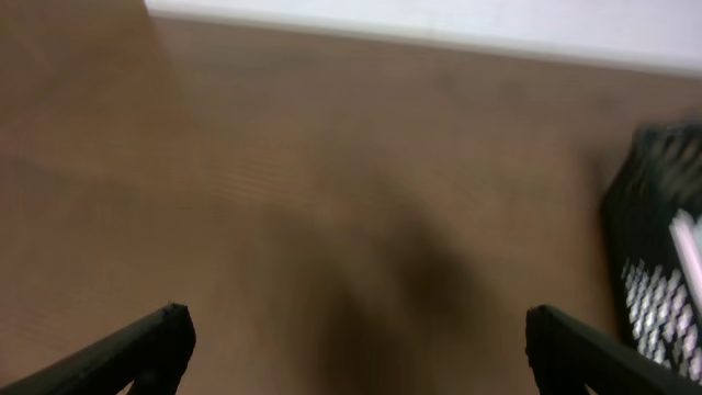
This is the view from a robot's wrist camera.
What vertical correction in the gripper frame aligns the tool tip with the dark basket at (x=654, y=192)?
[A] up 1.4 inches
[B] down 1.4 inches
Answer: B
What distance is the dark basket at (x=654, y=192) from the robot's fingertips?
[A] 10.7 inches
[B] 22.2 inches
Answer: A
